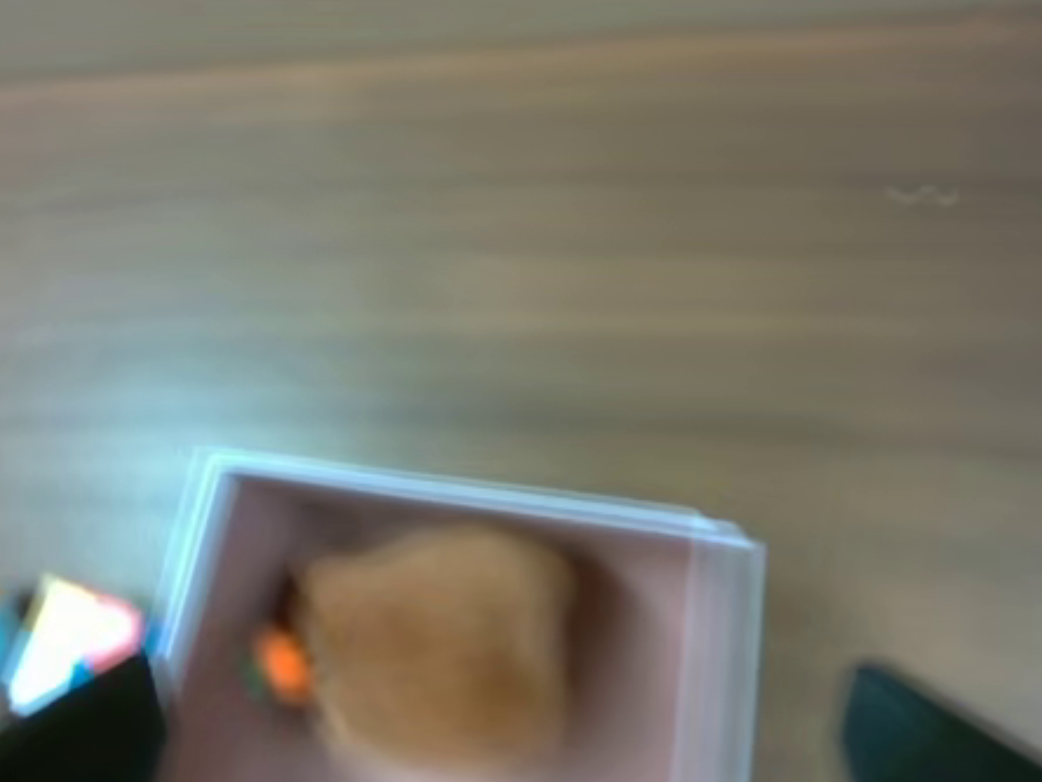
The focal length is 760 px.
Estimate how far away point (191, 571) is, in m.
0.287
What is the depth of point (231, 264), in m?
0.434
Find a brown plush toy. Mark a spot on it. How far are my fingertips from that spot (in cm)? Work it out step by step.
Where the fingertips would meet: at (498, 692), depth: about 9.5 cm
Brown plush toy: at (430, 614), depth: about 26.8 cm
Forward = object depth - fingertip depth = 26.8 - 9.5 = 17.3 cm
Right of the fingertips: about -2.4 cm
Down from the fingertips: about 3.6 cm
Total distance = sqrt(forward^2 + right^2 + down^2) = sqrt(17.3^2 + (-2.4)^2 + 3.6^2) = 17.8 cm
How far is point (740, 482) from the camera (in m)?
0.346
